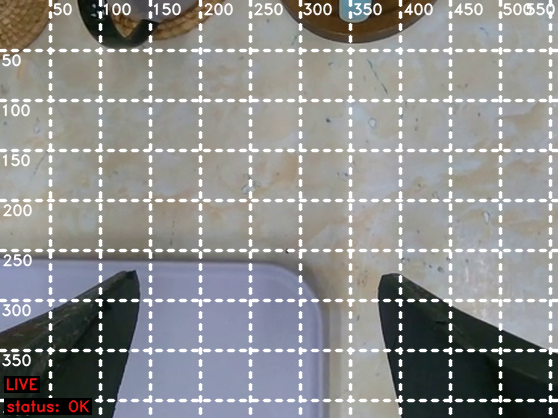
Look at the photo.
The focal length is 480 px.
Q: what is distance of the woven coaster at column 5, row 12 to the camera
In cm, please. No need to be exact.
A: Approximately 32 centimetres.
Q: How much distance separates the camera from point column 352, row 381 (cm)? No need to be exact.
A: Its depth is about 27 centimetres.
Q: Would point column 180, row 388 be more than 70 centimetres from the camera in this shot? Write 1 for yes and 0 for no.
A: 0
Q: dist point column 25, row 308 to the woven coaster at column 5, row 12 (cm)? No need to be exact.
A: approx 20 centimetres
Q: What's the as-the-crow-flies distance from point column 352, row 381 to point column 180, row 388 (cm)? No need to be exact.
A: They're about 10 centimetres apart.
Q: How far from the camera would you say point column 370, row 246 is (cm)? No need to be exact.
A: About 28 centimetres.
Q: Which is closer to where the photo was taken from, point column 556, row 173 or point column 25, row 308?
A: Point column 556, row 173 is nearer the lens.
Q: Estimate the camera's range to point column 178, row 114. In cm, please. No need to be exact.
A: That's 30 centimetres.
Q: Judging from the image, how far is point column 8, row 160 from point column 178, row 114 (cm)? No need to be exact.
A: Roughly 12 centimetres.
